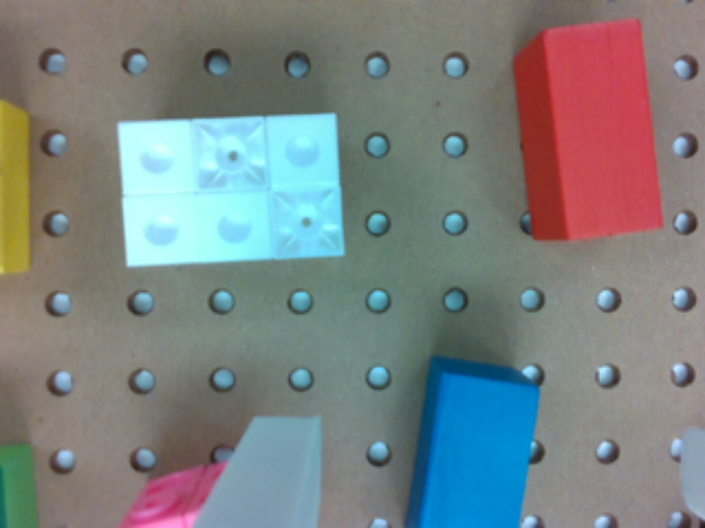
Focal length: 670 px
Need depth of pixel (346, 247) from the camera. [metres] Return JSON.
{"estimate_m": 0.219}
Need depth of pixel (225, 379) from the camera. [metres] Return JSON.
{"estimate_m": 0.221}
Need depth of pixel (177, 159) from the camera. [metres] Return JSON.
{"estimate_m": 0.178}
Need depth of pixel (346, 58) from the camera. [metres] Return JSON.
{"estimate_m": 0.216}
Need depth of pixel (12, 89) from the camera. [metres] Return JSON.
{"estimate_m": 0.212}
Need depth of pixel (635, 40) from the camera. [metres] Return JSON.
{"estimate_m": 0.191}
